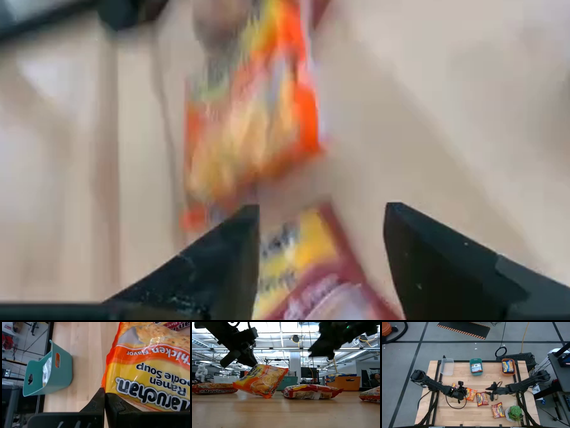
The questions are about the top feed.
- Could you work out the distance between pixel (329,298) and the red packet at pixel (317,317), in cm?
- Straight line: 1cm.
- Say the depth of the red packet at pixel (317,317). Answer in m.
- Somewhere near 0.20m.
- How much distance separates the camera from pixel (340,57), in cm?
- Looks like 36cm.
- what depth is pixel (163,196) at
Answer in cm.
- I'd say 30cm.
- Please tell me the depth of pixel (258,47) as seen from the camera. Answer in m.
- 0.24m, roughly.
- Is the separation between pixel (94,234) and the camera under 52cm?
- Yes.
